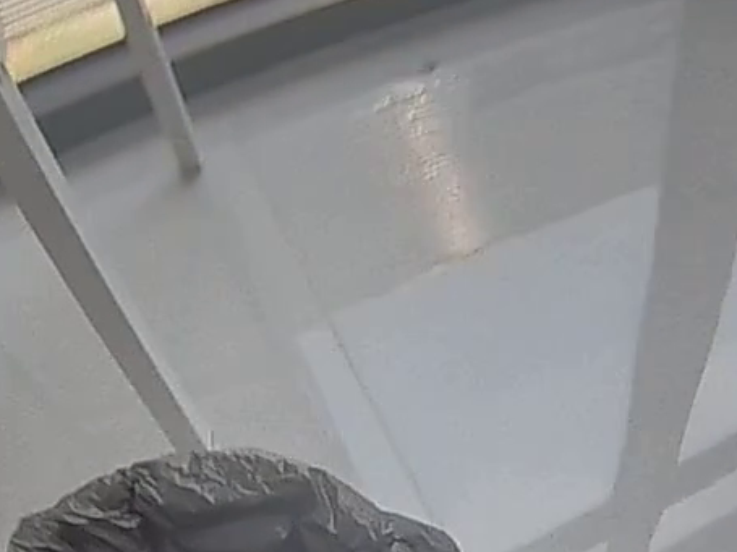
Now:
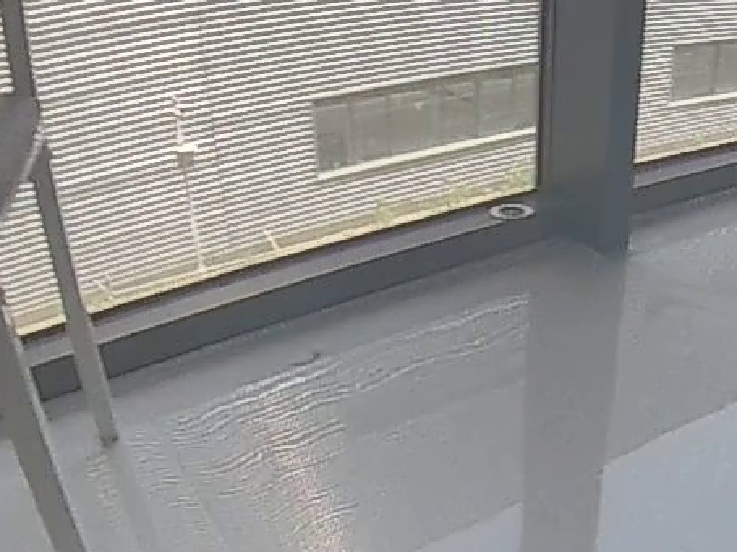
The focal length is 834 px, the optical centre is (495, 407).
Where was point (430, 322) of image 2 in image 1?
[563, 30]
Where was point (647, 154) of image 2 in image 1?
out of view
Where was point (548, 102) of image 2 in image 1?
out of view
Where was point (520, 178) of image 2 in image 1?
out of view
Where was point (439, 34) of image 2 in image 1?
out of view
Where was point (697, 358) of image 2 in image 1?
out of view
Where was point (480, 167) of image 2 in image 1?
out of view
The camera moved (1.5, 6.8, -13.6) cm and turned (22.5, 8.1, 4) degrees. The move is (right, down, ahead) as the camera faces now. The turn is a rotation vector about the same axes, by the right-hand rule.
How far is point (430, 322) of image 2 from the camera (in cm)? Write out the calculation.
Match in image 1: (563, 30)
Lens distortion: too large to triangulate
Estimated depth ≈ 119.4 cm
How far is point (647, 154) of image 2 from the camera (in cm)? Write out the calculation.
Match in image 1: out of view, so can't triangulate
Estimated depth ≈ 157.9 cm
